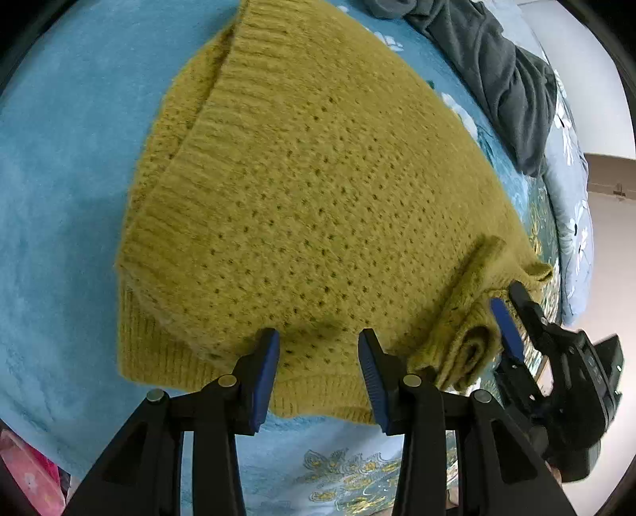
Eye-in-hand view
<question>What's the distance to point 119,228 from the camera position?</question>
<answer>0.094 meters</answer>
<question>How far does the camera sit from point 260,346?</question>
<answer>0.099 meters</answer>
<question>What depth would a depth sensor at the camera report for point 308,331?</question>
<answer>0.132 meters</answer>
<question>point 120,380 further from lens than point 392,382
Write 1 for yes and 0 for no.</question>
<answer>1</answer>
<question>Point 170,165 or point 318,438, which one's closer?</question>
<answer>point 170,165</answer>
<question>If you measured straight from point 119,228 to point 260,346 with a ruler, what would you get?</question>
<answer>0.095 meters</answer>
